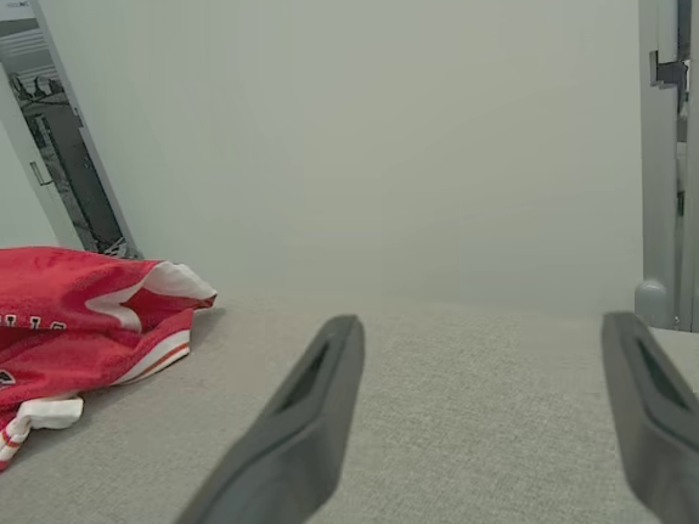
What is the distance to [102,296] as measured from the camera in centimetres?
44.1

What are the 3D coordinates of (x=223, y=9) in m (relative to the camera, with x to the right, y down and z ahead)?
(-0.166, -0.343, 0.871)

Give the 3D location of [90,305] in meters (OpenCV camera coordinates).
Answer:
(-0.168, 0.030, 0.435)

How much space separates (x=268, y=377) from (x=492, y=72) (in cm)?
44.7

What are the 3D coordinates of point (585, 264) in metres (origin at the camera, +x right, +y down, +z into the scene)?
(0.286, 0.002, 0.698)

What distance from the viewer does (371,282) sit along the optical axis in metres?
0.91

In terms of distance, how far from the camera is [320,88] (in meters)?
0.83

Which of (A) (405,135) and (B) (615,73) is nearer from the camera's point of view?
(B) (615,73)

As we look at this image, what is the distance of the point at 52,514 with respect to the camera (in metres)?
0.34

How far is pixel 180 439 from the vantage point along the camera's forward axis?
37.4 cm

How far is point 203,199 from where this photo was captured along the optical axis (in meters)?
1.07

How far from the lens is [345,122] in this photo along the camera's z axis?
827mm

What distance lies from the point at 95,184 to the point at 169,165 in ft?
0.77

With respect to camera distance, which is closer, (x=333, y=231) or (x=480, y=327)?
(x=480, y=327)

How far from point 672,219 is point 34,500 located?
0.61 metres

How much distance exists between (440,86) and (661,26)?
0.26m

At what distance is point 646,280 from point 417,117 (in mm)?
342

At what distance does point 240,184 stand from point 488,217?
427mm

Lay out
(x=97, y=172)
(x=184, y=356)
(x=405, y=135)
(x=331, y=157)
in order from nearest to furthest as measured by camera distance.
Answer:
(x=184, y=356)
(x=405, y=135)
(x=331, y=157)
(x=97, y=172)

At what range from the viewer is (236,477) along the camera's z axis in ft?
0.26

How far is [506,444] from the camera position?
29.2 centimetres

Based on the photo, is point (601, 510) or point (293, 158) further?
point (293, 158)

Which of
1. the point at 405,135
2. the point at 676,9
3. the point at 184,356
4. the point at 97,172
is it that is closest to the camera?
the point at 184,356
